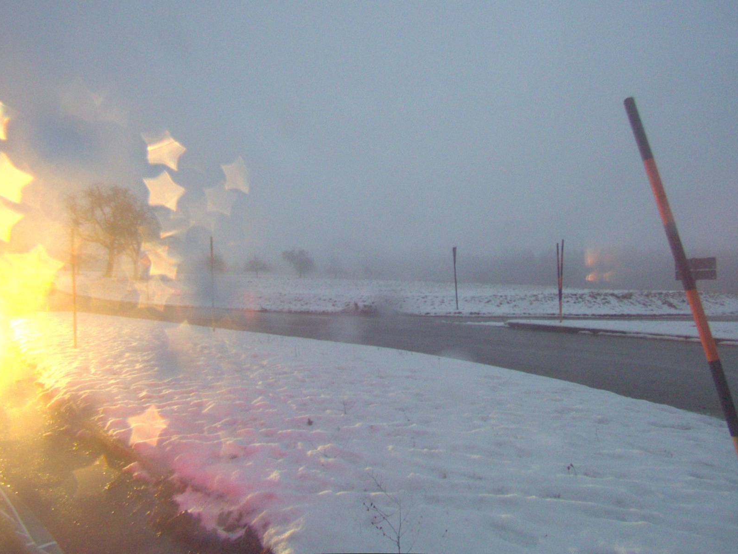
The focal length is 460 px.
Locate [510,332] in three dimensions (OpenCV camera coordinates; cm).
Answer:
(379, 143, 1219)

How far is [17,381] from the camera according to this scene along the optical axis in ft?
22.9

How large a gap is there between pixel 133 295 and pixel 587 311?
30283mm

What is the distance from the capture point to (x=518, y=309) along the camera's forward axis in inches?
893

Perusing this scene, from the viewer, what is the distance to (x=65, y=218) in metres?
42.3

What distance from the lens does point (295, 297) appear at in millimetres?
25429

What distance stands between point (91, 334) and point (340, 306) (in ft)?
45.2

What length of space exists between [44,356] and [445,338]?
319 inches

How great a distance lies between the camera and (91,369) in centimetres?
721

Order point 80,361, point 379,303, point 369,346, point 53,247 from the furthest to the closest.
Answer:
point 53,247
point 379,303
point 369,346
point 80,361

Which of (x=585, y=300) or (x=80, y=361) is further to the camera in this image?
(x=585, y=300)

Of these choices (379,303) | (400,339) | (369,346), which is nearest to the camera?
(369,346)

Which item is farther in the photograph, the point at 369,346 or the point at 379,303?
the point at 379,303

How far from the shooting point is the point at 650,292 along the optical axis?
1209 inches

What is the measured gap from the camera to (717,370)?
708 cm

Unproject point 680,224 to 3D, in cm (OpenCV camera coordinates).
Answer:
(149, -24, 218)

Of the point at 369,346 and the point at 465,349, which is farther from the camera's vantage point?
the point at 369,346

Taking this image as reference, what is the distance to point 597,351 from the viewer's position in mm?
8866

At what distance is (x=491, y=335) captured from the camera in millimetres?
11553

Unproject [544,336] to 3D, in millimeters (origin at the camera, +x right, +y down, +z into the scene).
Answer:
(4301, 1413, 11239)

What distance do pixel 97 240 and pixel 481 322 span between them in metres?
44.1

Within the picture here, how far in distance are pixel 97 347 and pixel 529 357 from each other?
8.18m

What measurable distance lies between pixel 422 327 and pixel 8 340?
10732 mm
